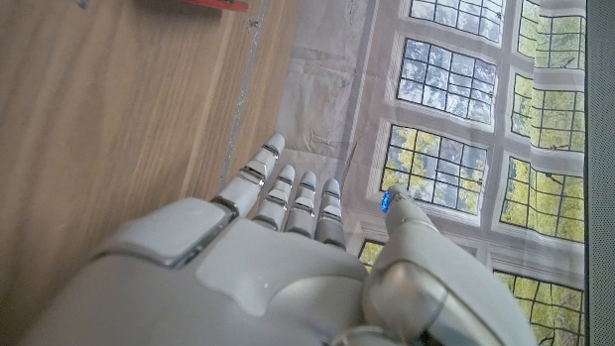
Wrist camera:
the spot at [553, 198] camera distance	23.6 in
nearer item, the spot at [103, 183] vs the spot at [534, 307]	The spot at [103, 183]
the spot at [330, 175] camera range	21.7 in
